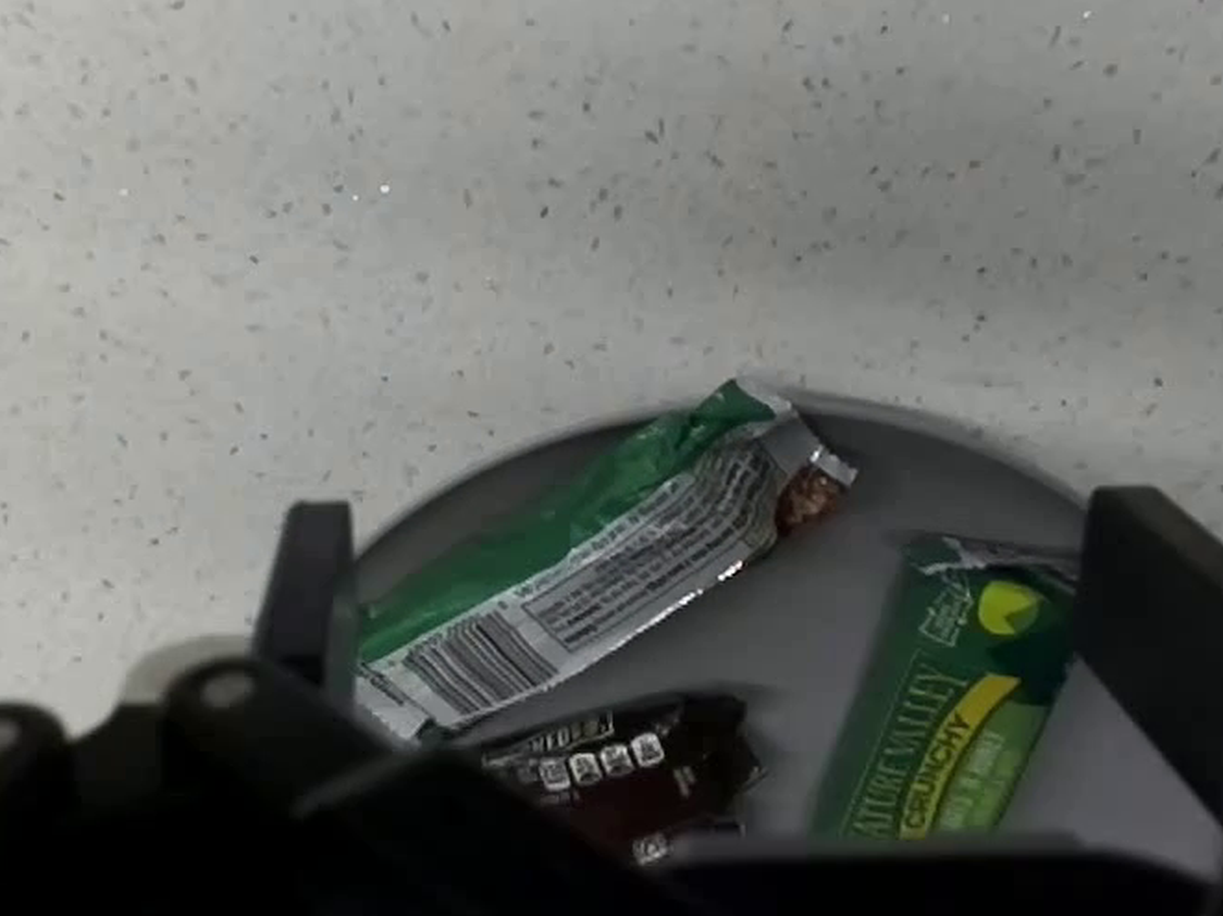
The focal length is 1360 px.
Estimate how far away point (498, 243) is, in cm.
31.3
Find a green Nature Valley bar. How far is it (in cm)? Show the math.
Position in the image: (944, 705)
Opposite edges: (866, 671), (1043, 732)
Span in the image = sqrt((1043 - 866)^2 + (732 - 671)^2) = 187 px
Physical span ≈ 4.4 cm
Depth = focal length * physical span / span in the image = 1360 * 4.4 / 187 = 32.0 cm
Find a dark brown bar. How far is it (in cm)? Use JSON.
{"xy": [628, 774], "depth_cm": 35.6}
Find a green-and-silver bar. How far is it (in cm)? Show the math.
Position in the image: (591, 561)
Opposite edges: (550, 494), (638, 635)
Span in the image = sqrt((638 - 550)^2 + (635 - 494)^2) = 166 px
Physical span ≈ 4.1 cm
Depth = focal length * physical span / span in the image = 1360 * 4.1 / 166 = 33.6 cm
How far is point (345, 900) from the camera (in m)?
0.10
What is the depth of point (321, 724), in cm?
11.2
